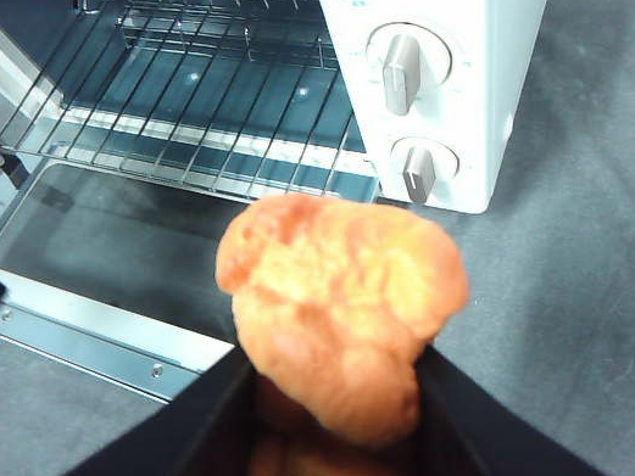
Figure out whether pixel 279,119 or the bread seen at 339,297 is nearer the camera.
the bread seen at 339,297

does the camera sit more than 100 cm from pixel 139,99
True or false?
false

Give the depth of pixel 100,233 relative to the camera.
42.9 cm

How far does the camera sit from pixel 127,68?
46.2 cm

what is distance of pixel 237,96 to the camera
42.8 cm

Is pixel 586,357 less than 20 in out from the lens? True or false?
true

